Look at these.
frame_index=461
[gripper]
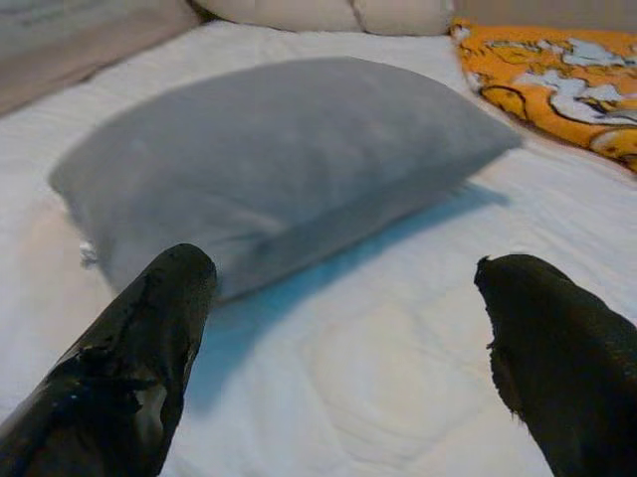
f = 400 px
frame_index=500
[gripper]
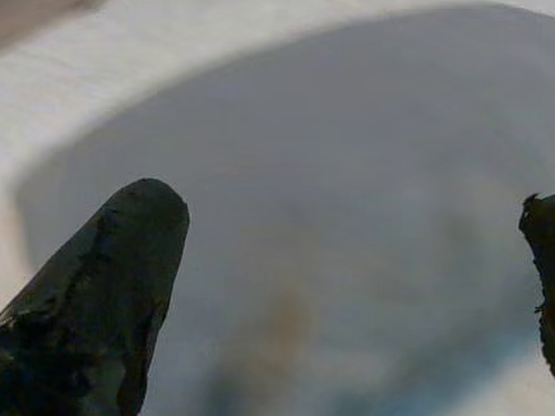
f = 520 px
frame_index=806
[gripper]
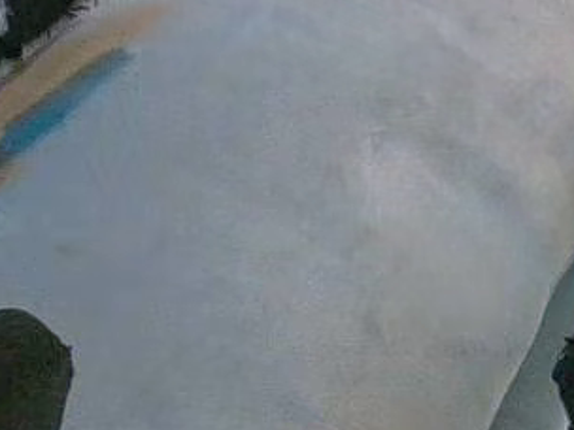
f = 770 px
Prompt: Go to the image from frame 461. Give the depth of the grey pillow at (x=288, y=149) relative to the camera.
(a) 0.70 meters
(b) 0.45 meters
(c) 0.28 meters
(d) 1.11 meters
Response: c

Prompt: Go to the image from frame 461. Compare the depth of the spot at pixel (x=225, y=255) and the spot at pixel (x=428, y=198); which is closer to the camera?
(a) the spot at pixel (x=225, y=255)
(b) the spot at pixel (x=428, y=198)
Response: a

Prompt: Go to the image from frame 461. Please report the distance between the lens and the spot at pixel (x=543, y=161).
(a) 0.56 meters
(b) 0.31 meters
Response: a

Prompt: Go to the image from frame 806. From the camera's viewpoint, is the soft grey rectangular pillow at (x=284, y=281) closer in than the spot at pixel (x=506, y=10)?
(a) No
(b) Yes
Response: b

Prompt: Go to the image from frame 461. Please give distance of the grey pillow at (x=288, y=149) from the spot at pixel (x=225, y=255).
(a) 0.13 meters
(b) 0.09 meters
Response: b

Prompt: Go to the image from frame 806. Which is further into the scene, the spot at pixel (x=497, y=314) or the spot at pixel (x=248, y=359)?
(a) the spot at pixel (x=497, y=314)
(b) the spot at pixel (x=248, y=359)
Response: a

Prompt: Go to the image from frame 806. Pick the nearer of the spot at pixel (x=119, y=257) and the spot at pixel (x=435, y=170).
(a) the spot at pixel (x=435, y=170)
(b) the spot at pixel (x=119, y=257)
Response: b

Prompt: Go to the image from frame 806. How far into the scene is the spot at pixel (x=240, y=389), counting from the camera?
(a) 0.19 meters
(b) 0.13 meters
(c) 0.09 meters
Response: a

